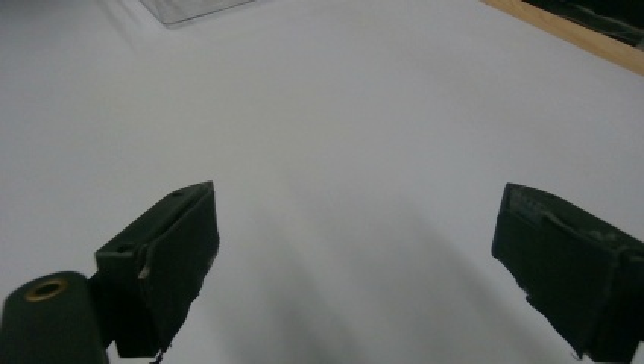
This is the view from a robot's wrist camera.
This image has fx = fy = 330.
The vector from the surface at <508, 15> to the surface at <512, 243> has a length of 366 mm.
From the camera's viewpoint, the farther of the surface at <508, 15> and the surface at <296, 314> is the surface at <508, 15>.
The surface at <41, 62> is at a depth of 280 mm.
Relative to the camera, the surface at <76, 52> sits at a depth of 291 mm.
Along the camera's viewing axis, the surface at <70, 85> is 261 mm out.
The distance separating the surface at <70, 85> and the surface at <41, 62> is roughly 49 mm.
